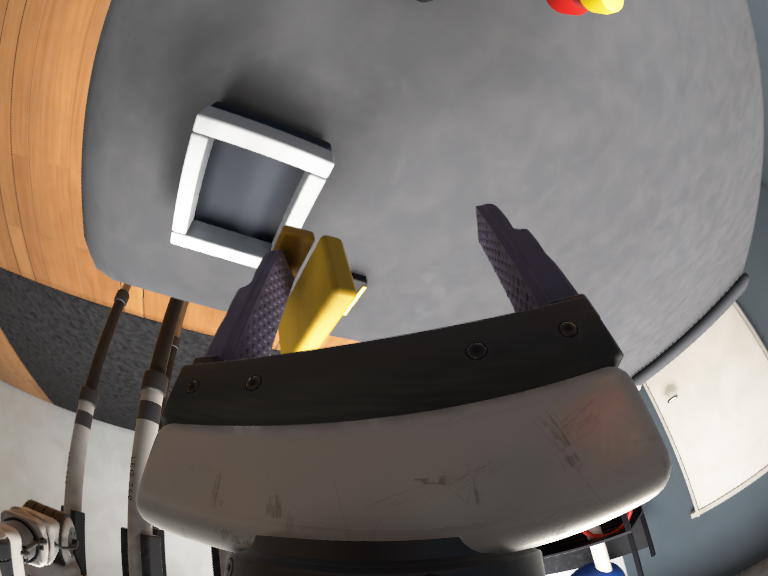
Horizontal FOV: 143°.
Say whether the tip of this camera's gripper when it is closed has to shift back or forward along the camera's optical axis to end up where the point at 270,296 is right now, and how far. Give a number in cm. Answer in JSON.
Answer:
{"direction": "back", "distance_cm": 2.1}

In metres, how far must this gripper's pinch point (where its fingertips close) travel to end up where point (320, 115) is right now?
0.12

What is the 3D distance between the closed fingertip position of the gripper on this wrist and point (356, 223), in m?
0.12

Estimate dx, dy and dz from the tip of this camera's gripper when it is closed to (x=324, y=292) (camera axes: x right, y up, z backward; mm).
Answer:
(-23, -24, 23)

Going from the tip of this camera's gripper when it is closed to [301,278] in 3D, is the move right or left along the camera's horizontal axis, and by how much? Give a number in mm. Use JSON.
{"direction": "left", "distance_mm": 40}

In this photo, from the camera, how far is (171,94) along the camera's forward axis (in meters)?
0.15

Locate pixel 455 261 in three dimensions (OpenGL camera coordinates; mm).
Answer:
(76, 28, -322)

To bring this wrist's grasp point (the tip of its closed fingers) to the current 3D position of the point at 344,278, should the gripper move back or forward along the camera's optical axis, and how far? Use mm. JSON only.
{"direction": "back", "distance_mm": 23}

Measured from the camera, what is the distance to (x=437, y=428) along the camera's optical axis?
0.156 ft

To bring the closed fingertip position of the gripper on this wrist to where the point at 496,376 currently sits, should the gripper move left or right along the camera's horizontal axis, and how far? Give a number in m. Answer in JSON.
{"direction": "right", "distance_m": 0.023}

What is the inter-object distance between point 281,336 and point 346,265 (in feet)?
0.21

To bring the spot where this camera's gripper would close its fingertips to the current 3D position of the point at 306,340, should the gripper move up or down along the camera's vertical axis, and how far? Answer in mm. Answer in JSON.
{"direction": "down", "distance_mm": 47}

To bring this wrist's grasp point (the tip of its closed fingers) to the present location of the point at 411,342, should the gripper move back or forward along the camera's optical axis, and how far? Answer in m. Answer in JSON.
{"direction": "back", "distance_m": 0.086}

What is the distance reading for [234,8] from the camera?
4.73 inches

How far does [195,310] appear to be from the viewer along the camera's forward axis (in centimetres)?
144.1

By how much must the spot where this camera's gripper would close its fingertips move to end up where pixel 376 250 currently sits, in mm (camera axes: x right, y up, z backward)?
(-5, 14, -141)

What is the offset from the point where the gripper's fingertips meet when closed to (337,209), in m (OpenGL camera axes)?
(-0.037, 0.044, -0.100)

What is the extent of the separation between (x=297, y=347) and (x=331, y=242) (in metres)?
0.05

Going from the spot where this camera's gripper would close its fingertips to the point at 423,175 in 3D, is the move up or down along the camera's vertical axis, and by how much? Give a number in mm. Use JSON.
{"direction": "up", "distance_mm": 71}

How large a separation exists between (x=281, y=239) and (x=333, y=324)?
5.2 centimetres
